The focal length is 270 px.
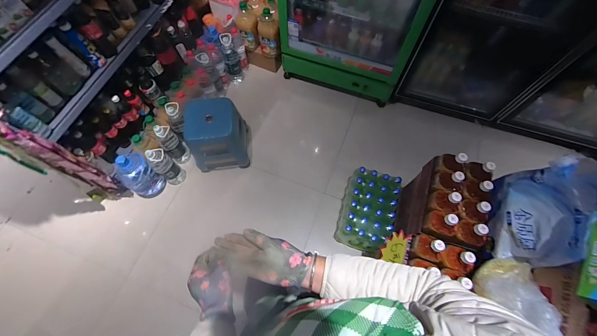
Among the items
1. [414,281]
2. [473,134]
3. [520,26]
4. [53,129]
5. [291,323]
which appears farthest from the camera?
[473,134]

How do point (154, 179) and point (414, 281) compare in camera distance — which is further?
point (154, 179)

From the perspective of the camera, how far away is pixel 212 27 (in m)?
1.687

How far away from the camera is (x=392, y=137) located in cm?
175.7

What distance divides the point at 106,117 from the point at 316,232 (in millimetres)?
1189

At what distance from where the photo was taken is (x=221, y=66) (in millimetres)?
1641

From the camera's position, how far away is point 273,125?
179.3 centimetres

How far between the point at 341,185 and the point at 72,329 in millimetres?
1495

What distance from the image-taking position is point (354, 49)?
1.530 meters

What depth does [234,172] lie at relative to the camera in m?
1.576

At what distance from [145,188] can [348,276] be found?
1.408 meters

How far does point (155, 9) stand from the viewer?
53.30 inches

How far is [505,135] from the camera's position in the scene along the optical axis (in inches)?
60.62

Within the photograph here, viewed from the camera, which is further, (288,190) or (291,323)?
(288,190)

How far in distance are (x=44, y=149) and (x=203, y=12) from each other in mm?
1217

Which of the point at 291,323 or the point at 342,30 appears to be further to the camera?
the point at 342,30

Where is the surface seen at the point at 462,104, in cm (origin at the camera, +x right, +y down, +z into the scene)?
(98.9, -38.2, 161.4)

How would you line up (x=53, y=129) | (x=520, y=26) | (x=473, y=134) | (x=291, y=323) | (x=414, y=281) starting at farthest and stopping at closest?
1. (x=473, y=134)
2. (x=520, y=26)
3. (x=53, y=129)
4. (x=414, y=281)
5. (x=291, y=323)

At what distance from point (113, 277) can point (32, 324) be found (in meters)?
0.409

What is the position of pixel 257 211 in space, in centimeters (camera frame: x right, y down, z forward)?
(-24.1, 25.7, 156.9)

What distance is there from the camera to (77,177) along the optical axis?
1.302 m

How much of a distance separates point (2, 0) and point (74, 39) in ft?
0.808

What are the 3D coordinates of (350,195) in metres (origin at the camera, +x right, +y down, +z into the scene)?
(0.254, 0.137, 1.306)
